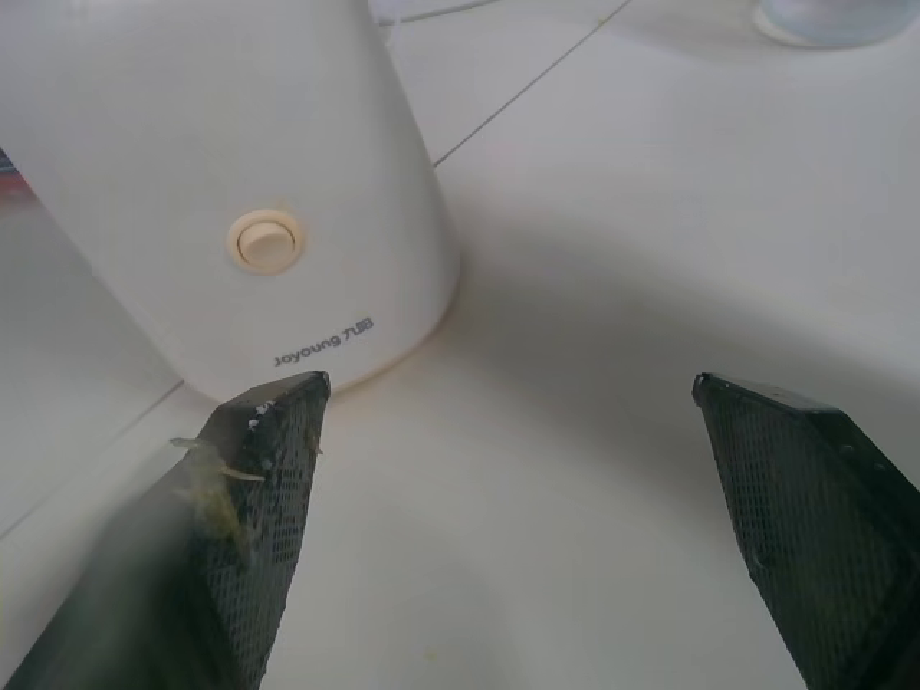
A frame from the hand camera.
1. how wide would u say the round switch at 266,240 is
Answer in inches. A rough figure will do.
~1 inch
